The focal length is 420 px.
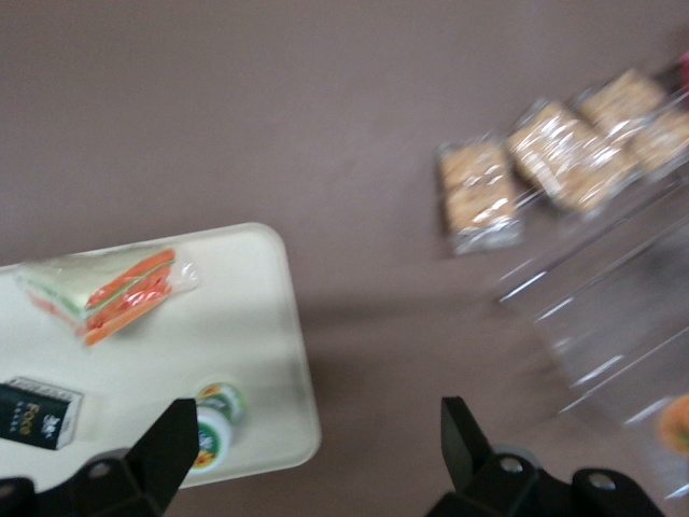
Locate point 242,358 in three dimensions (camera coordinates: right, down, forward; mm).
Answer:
(-114, 106, 443)

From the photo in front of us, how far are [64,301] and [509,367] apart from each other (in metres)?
0.439

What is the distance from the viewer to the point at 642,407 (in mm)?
470

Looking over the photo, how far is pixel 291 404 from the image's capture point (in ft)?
1.475

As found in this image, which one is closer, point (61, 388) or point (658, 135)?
point (658, 135)

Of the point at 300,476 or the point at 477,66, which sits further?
the point at 300,476

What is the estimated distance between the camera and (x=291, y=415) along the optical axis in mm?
450

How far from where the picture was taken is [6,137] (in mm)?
415

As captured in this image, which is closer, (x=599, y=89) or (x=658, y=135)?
(x=658, y=135)

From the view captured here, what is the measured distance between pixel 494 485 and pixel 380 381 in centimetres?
37.6

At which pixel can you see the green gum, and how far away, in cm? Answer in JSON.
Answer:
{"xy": [216, 425], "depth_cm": 36.0}

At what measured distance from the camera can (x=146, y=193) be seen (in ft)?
1.401

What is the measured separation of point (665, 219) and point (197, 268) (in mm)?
511

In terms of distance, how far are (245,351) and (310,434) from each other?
11.6 centimetres

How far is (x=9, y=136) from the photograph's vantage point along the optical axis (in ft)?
1.363

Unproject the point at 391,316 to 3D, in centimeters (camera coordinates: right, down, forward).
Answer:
(4.5, 6.2, 44.9)

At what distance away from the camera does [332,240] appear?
0.440 m

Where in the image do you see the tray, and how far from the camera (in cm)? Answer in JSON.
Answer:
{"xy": [249, 324], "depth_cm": 44.1}

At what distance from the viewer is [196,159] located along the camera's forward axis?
1.400 feet
